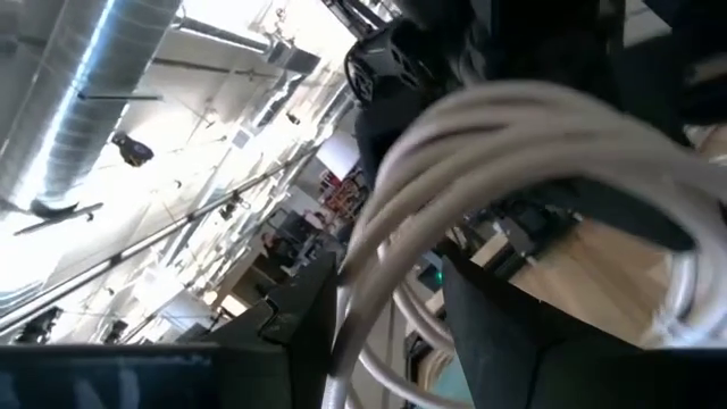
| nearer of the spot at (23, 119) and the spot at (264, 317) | the spot at (264, 317) |
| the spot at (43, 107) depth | 2.07 m |
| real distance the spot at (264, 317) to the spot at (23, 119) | 2.91 m |
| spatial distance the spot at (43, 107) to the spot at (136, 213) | 1.86 m |
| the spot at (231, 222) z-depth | 4.91 m |
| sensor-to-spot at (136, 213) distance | 3.74 m |
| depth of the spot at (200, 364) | 0.03 m |
